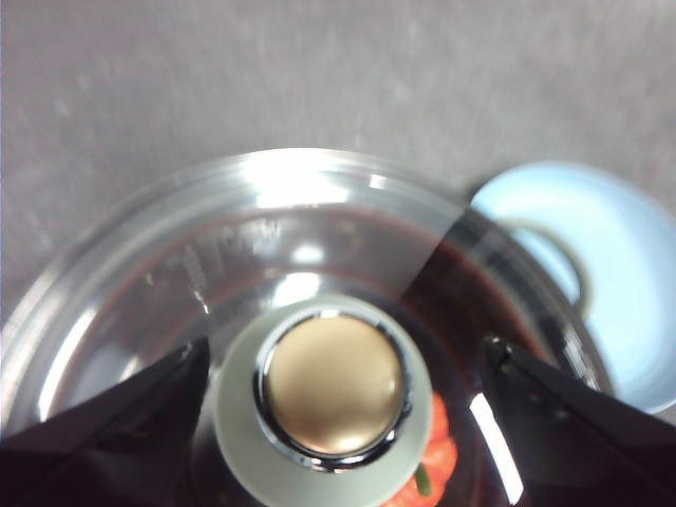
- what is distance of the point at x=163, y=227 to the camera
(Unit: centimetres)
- 22.1 cm
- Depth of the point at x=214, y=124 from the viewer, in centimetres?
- 40.9 cm
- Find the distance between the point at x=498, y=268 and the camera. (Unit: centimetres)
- 22.9 cm
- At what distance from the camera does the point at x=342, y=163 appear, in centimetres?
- 23.8 cm
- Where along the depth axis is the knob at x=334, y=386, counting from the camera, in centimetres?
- 13.4 cm
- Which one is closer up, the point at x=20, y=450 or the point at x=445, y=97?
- the point at x=20, y=450
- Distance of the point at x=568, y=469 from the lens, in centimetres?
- 9.3 cm
